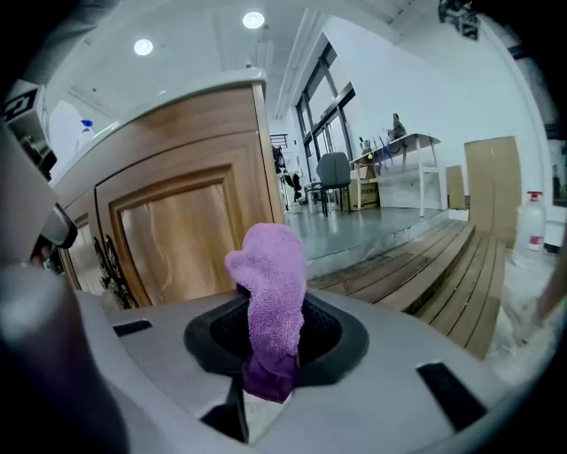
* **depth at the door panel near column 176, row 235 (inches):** 5.5
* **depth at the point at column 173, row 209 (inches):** 5.4
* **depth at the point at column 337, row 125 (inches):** 119.4
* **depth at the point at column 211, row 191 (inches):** 5.6
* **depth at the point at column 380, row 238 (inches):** 26.9
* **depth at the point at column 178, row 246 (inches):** 5.6
